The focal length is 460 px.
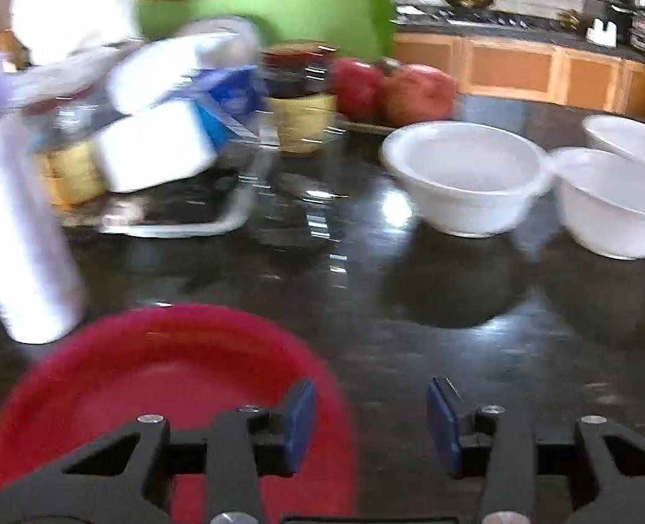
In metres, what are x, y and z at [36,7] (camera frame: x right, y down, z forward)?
(-0.279, -0.241, 0.325)

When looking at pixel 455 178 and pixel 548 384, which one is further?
pixel 455 178

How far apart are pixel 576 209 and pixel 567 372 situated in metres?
0.134

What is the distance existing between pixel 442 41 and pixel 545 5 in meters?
1.031

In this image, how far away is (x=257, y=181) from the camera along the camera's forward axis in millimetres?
353

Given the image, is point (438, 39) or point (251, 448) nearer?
point (251, 448)

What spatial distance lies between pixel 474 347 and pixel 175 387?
0.175 metres

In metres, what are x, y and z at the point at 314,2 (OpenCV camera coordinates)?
(-0.020, -0.365, 0.578)

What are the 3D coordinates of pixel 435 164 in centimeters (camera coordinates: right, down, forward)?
(9.6, -8.5, 38.5)

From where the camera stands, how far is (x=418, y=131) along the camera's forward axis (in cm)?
37.9

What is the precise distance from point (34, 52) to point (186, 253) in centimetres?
27.2

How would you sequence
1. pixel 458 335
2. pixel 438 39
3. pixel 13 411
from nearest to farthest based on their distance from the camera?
pixel 13 411, pixel 458 335, pixel 438 39

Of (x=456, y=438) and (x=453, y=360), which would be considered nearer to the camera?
(x=456, y=438)

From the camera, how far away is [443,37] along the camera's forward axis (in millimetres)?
2269

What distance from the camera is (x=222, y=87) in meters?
0.398

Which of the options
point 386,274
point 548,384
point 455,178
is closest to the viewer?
point 548,384

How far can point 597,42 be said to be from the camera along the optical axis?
2195mm

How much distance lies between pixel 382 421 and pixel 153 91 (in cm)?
31.5

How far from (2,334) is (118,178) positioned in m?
0.165

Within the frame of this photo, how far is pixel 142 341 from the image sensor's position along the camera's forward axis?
249 millimetres

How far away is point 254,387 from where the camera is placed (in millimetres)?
234

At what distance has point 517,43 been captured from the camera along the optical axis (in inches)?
87.43

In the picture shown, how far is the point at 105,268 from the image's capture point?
1.147 ft
